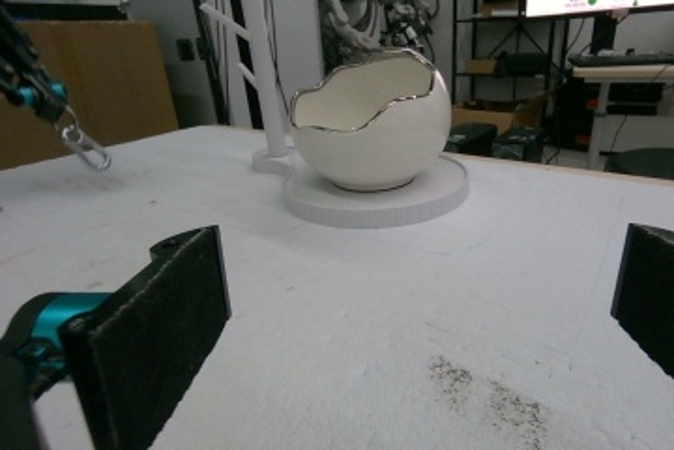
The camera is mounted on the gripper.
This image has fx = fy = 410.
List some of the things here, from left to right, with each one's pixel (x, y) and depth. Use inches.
1. white round stand: [263, 162], 17.6 in
2. white ceramic bowl: [382, 120], 11.0 in
3. white round stand: [439, 190], 12.7 in
4. cardboard box: [472, 66], 111.2 in
5. cardboard box: [504, 115], 88.1 in

